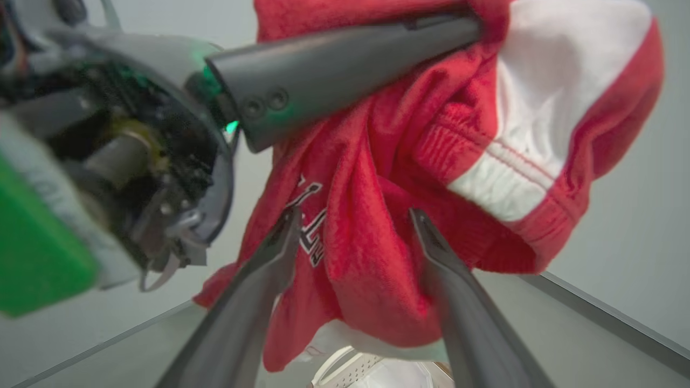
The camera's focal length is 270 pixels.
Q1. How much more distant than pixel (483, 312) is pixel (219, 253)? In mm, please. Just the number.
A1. 496

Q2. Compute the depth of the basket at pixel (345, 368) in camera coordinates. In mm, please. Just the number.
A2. 413

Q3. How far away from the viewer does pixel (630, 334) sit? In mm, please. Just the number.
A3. 508

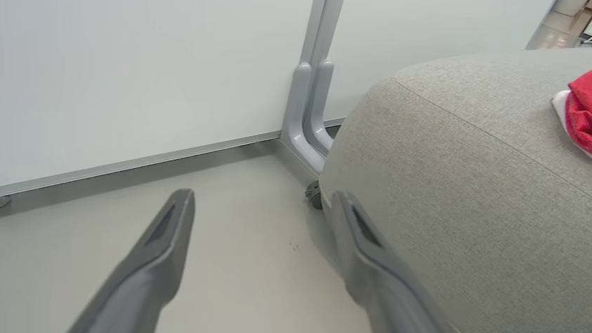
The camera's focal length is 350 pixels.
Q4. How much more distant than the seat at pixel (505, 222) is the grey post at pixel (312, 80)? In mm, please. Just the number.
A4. 378

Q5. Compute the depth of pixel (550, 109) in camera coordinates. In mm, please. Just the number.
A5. 408

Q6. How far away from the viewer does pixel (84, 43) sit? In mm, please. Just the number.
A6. 431

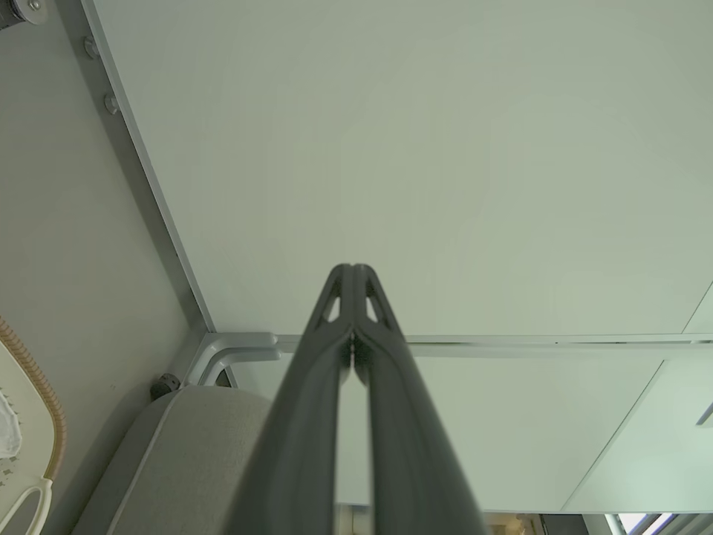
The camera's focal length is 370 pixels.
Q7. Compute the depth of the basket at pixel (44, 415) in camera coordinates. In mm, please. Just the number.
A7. 377

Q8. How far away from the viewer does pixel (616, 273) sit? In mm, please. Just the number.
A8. 712

